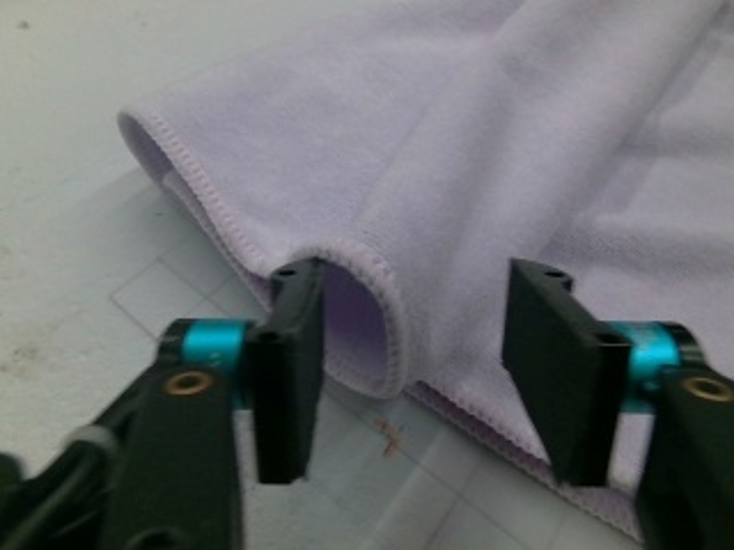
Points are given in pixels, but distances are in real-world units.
point-to-point distance the spot at pixel x=397, y=289–the spot at pixel x=276, y=454:
1.5 in.
3D dist the spot at pixel x=496, y=278 to the spot at pixel x=558, y=177:
2.1 in.
the spot at pixel x=269, y=118 / the spot at pixel x=668, y=420 distance:
5.9 in.
the spot at pixel x=558, y=177 depth value:
6.6 in.
the spot at pixel x=668, y=420 depth estimate:
2.5 in.
the spot at pixel x=276, y=454 z-depth:
3.0 in.
farther target (the spot at pixel x=496, y=278, the spot at pixel x=494, y=143):
The spot at pixel x=494, y=143.
